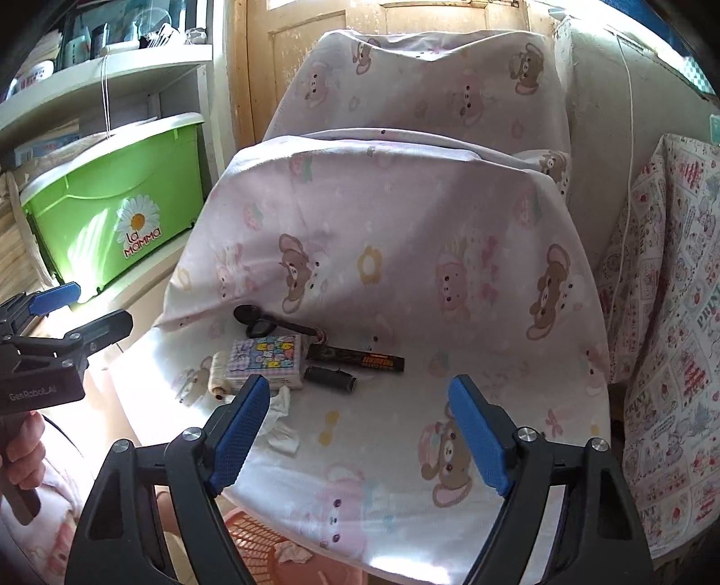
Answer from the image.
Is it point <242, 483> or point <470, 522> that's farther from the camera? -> Point <242, 483>.
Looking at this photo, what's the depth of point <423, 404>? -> Approximately 23.9 cm.
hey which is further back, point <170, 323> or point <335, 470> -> Point <170, 323>.
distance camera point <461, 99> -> Approximately 30.2 cm.
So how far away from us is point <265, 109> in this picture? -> Approximately 59.7 cm.
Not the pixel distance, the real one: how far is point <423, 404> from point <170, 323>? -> Approximately 34.8 cm.
